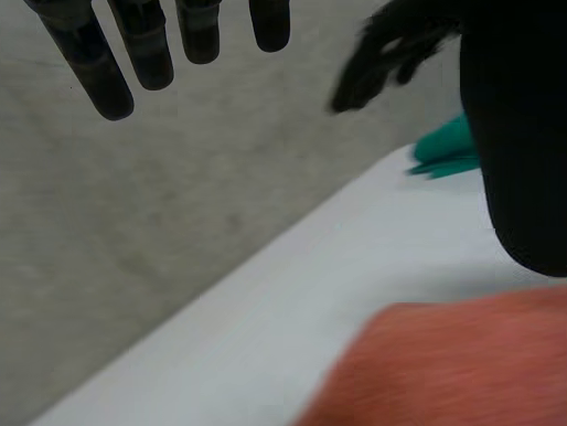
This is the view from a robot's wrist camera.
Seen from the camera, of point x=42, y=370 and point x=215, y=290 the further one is point x=215, y=290.
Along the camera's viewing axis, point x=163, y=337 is 631 mm out.
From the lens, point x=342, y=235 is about 635 mm away.
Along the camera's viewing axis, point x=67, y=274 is 625 mm out.
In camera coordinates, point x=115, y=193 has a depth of 664 mm.
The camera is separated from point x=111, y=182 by 663 mm.
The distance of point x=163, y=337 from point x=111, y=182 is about 247 mm.
